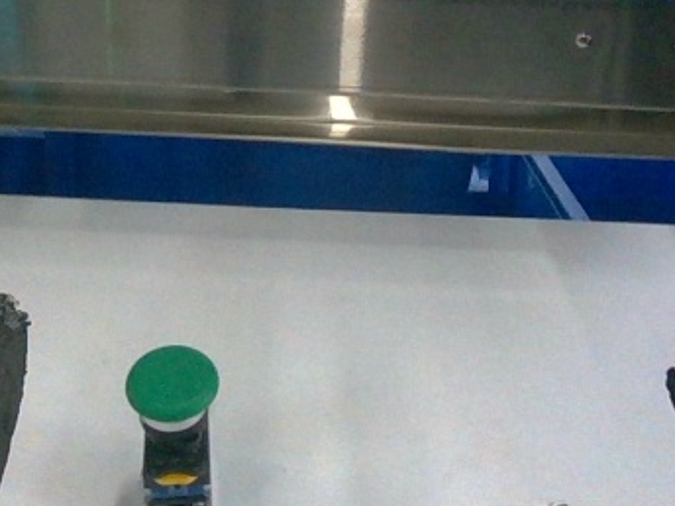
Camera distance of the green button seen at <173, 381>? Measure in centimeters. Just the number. 31.8
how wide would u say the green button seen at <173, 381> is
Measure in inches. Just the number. 1.5
